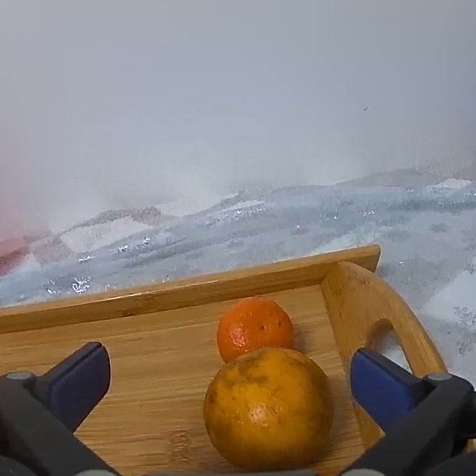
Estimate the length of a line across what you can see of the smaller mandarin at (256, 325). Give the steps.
True size ≈ 3.8 cm
Edge pixels: (216, 334), (290, 318)
Apparent size = √((290 − 216)² + (334 − 318)²) = 76 px
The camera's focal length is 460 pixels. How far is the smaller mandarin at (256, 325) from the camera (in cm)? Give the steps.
Distance = focal length × true size ÷ apparent size = 460 × 3.8 ÷ 76 = 23.0 cm
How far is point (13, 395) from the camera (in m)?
0.081
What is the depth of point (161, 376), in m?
0.247
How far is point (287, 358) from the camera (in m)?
0.173
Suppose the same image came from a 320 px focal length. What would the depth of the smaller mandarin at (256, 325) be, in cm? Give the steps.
Distance = focal length × true size ÷ apparent size = 320 × 3.8 ÷ 76 = 16.0 cm
